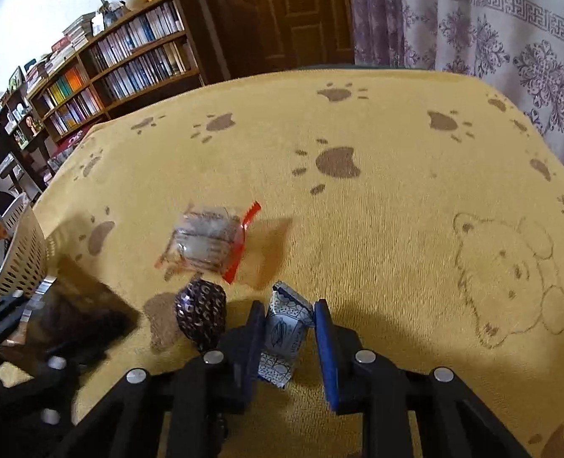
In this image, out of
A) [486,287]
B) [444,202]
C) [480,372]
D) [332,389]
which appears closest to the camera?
[332,389]

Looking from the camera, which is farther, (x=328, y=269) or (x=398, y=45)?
(x=398, y=45)

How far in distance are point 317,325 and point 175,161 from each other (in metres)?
0.243

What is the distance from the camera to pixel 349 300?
14.1 centimetres

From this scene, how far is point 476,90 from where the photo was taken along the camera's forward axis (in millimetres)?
260

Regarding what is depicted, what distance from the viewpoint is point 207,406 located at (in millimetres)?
57

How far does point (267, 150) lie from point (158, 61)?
151.7 centimetres

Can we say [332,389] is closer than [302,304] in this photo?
Yes

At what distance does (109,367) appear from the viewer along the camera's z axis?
139 millimetres

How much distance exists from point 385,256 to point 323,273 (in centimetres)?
4.1

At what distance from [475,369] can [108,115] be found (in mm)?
2078

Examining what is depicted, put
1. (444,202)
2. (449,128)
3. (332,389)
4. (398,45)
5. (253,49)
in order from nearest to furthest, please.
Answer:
(332,389)
(444,202)
(449,128)
(398,45)
(253,49)

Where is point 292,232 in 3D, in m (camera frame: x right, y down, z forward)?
(0.007, 0.003, 0.177)

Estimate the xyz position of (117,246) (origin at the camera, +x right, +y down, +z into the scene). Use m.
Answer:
(-0.156, 0.015, 0.210)

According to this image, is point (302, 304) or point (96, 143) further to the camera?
point (96, 143)

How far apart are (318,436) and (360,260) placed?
0.349 feet

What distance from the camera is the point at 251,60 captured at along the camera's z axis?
1344 mm

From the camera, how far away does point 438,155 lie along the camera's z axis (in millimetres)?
197

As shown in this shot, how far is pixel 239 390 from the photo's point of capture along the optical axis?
66 millimetres

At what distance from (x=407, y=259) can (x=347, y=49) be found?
1.536m

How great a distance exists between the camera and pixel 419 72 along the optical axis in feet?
0.971

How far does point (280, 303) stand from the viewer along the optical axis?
0.118 metres

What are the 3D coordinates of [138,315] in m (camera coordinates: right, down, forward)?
(-0.107, 0.062, 0.162)
